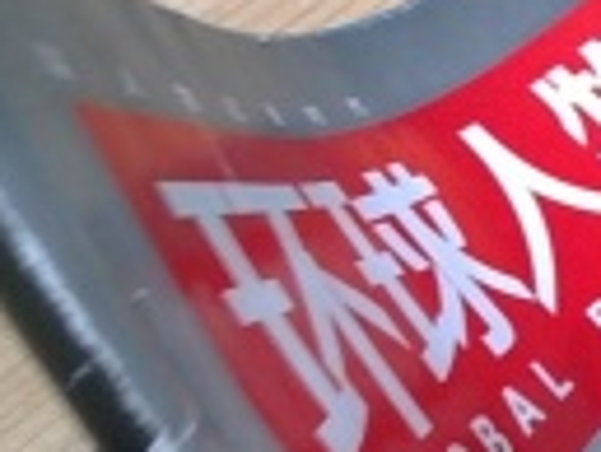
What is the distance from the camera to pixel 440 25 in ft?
0.550

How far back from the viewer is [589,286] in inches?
5.05

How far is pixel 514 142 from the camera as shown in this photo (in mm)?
153

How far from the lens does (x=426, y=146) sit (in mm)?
150

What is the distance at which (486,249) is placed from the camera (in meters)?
0.138

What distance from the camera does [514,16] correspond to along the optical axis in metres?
0.167

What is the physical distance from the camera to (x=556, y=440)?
10.8 cm

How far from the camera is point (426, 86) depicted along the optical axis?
0.159 meters

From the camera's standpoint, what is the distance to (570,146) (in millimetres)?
152

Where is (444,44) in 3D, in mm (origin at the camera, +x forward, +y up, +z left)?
(165, 29, -24)
